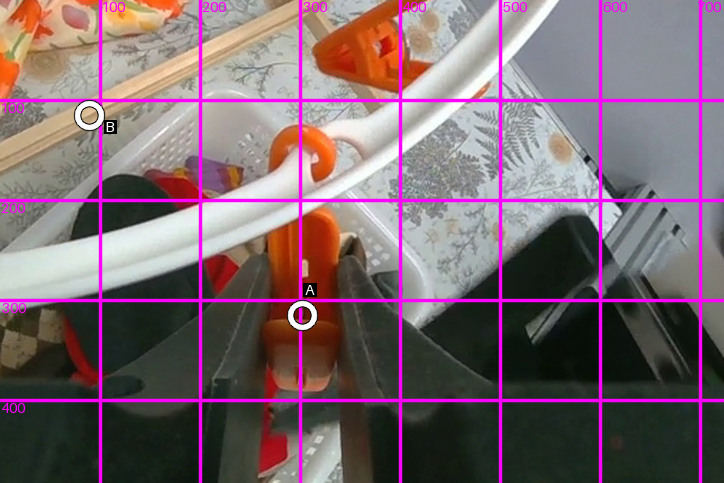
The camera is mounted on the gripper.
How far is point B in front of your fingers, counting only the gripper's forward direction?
around 30.5 cm
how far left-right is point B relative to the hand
19.0 cm to the left
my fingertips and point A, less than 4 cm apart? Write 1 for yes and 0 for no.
1
